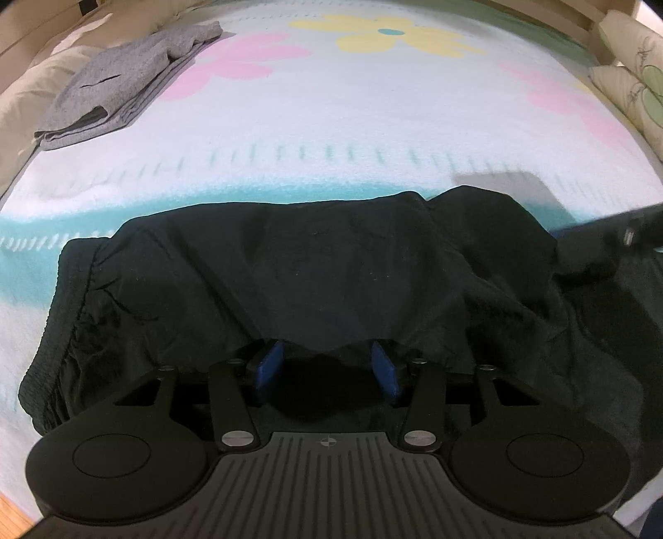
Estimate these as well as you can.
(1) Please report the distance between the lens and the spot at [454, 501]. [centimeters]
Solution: 4.3 cm
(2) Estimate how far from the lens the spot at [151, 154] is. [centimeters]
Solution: 23.7 cm
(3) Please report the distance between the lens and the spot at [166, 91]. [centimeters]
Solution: 30.2 cm
